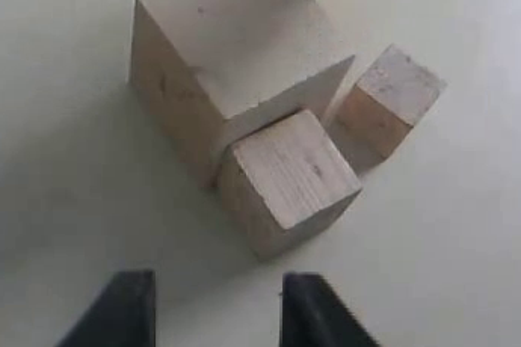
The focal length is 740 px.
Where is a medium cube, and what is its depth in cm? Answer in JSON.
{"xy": [289, 177], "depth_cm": 36.2}
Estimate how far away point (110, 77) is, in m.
0.430
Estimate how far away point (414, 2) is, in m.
0.491
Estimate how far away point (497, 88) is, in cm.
46.7
